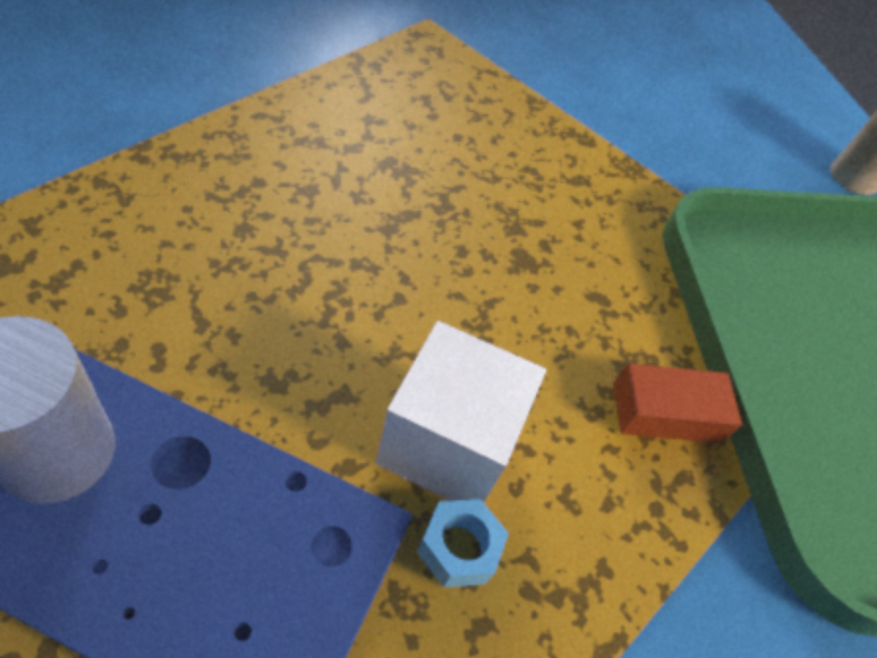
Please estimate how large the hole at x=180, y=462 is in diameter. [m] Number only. 0.026
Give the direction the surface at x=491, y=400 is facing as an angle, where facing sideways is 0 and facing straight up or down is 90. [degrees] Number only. 90
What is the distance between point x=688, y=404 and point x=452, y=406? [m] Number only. 0.130
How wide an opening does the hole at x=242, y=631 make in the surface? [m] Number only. 0.007
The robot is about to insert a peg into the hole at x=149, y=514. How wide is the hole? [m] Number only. 0.009
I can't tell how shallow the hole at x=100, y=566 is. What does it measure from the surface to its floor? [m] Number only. 0.003
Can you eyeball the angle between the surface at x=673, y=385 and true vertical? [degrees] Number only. 90
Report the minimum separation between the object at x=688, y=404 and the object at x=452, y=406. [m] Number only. 0.054
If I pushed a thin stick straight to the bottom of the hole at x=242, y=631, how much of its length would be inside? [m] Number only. 0.006
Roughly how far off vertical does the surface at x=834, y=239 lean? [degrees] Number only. 90
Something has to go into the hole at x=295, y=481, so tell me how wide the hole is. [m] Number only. 0.010
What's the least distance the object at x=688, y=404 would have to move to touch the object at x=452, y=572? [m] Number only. 0.090
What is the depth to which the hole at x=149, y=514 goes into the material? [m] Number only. 0.005
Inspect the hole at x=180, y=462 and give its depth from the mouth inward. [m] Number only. 0.009
